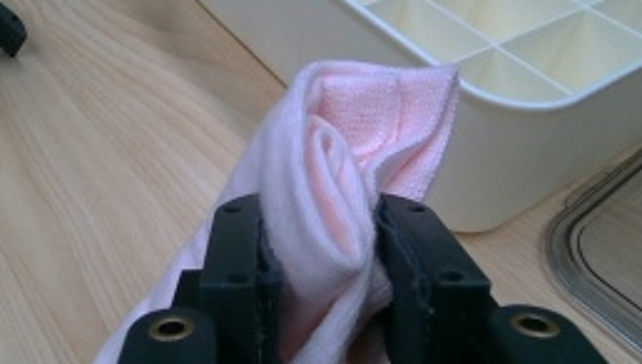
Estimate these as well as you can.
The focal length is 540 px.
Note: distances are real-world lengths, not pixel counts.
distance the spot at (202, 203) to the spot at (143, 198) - 2.7 cm
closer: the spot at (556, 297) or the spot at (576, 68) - The spot at (556, 297)
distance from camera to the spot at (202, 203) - 23.8 cm
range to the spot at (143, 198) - 23.7 cm
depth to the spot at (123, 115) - 27.4 cm
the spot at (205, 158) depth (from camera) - 25.7 cm
